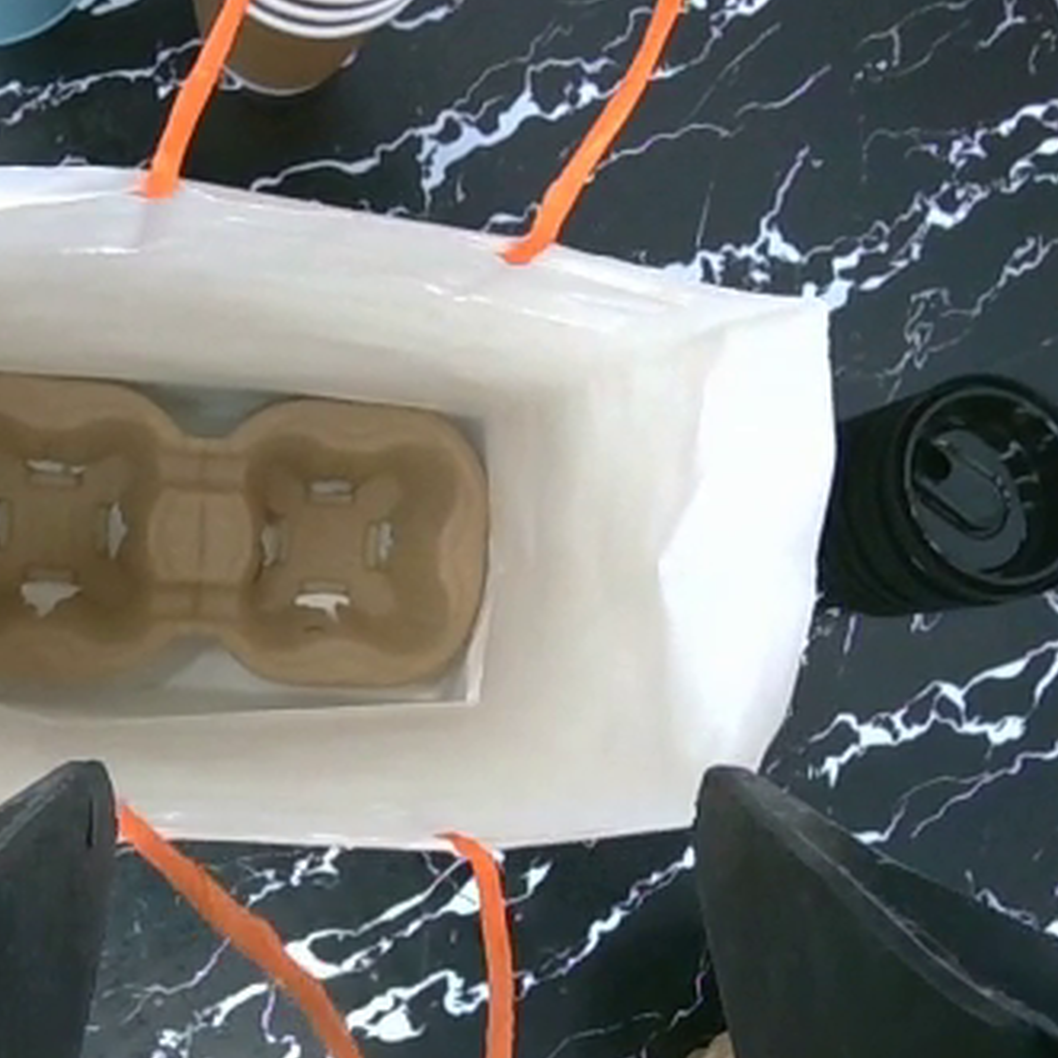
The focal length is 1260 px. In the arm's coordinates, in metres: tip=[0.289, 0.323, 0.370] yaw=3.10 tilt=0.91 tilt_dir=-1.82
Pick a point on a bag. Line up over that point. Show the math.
Bag: at (647, 410)
Spot straight below the gripper: (180, 674)
Gap right in the image: about 0.100 m
Gap up in the image: about 0.072 m
Image right, in the arm's axes = (cos(yaw), sin(yaw)) = (cos(3.10), sin(3.10)) = (-0.999, 0.042)
Image up, in the arm's axes = (-sin(yaw), cos(yaw)) = (-0.042, -0.999)
Move = gap right * image right + gap up * image up = 0.100 * (-0.999, 0.042) + 0.072 * (-0.042, -0.999) = (-0.103, -0.068) m
Target = tip + move = (0.289, 0.323) + (-0.103, -0.068) = (0.186, 0.255) m
Length of the move = sqrt((-0.103)^2 + (-0.068)^2) = 0.123 m
Lined up already (within 0.02 m)? 0.123 >= 0.02, so no
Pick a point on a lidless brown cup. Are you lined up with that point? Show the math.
Lidless brown cup: at (270, 59)
Spot straight below the gripper: (180, 674)
Gap right in the image: about 0.028 m
Gap up in the image: about 0.224 m
Image right, in the arm's axes = (cos(yaw), sin(yaw)) = (cos(3.10), sin(3.10)) = (-0.999, 0.042)
Image up, in the arm's axes = (-sin(yaw), cos(yaw)) = (-0.042, -0.999)
Move = gap right * image right + gap up * image up = 0.028 * (-0.999, 0.042) + 0.224 * (-0.042, -0.999) = (-0.037, -0.223) m
Target = tip + move = (0.289, 0.323) + (-0.037, -0.223) = (0.252, 0.100) m
Length of the move = sqrt((-0.037)^2 + (-0.223)^2) = 0.226 m
Lined up (within 0.02 m)? 0.226 >= 0.02, so no
